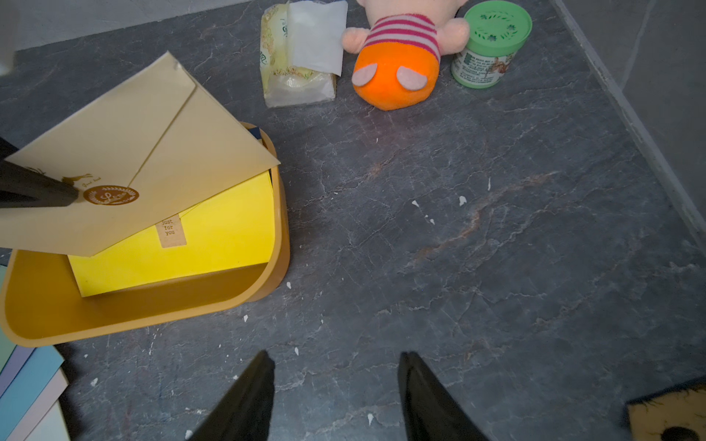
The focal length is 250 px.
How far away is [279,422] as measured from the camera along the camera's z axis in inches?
8.28

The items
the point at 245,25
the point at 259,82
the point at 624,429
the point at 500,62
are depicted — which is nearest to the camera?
the point at 624,429

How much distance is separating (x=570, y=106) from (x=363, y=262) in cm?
28.7

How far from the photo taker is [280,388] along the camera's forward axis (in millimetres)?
219

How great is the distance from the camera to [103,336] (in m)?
0.252

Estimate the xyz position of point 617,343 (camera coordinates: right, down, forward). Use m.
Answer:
(0.229, 0.094, 0.203)

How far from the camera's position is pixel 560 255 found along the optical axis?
23.0 cm

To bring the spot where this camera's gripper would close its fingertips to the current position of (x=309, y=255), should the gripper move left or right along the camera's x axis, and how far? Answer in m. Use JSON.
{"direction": "left", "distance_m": 0.033}

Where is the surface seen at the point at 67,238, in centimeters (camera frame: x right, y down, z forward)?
(-22.4, 1.4, 20.2)

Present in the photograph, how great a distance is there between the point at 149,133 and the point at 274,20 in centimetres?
24.7

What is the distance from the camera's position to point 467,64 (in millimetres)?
277

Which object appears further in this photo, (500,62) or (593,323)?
(500,62)

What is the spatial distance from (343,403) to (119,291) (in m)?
0.242

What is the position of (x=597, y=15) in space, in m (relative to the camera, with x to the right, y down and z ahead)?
(0.331, -0.245, 0.317)

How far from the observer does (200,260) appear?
24.2 centimetres

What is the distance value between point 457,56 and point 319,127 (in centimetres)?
17.6

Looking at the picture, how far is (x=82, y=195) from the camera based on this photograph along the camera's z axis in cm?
16.9

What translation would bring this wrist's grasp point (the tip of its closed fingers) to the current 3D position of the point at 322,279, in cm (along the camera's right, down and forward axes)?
(-1.8, 0.3, 15.1)

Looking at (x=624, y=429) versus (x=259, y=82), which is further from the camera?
(x=259, y=82)

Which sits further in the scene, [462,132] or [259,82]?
[259,82]

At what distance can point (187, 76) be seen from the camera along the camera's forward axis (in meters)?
0.126

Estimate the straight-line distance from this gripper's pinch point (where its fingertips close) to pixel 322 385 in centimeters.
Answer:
14.8

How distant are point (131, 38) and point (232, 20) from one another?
6.96 inches

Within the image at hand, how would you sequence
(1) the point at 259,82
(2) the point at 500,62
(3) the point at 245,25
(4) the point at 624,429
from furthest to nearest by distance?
(3) the point at 245,25 → (1) the point at 259,82 → (2) the point at 500,62 → (4) the point at 624,429

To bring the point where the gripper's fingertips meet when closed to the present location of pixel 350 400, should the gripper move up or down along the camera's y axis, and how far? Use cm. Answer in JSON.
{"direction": "down", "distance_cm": 9.2}

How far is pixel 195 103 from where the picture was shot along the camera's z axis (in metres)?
0.139

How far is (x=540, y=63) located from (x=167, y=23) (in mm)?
559
